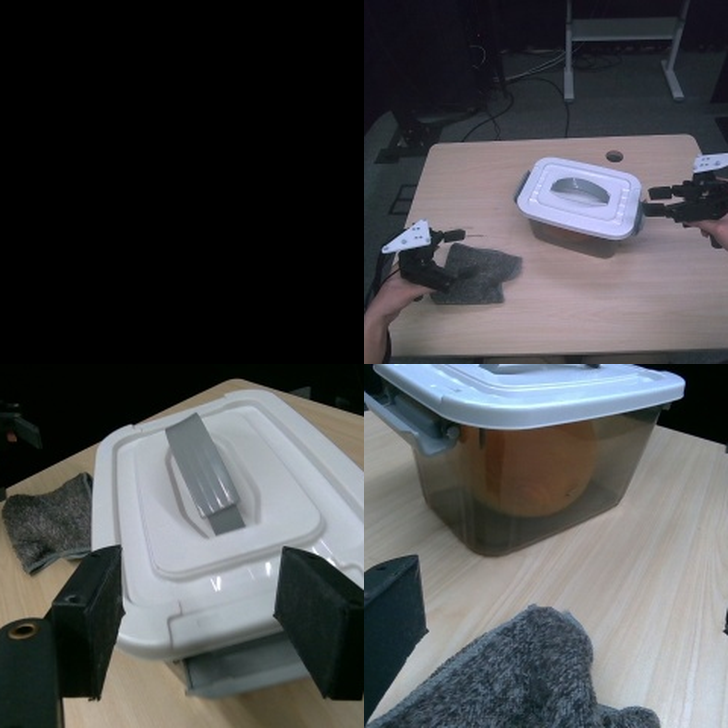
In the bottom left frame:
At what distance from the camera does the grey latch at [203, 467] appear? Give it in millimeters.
About 203 mm from the camera.
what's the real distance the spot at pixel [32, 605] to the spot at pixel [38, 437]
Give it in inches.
approx 7.8 in
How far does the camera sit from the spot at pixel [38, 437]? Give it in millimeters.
Looks like 383 mm.
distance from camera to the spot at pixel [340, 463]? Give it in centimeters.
Roughly 20.8 cm.
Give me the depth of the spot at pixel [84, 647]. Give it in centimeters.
Depth: 7.1 cm.
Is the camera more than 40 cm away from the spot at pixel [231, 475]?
Nope
